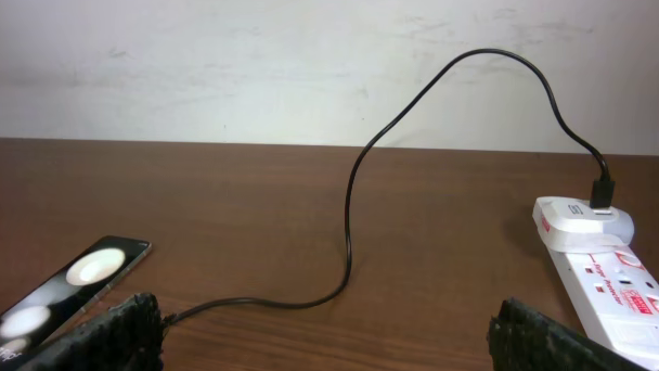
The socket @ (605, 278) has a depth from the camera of 11.5 inches.
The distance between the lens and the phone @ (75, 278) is 14.1 inches.
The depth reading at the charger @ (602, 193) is 12.4 inches.
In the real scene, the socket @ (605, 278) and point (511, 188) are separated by 8.1 inches, point to point.
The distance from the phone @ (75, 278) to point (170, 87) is 16.0 inches.
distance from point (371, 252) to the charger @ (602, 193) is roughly 8.7 inches
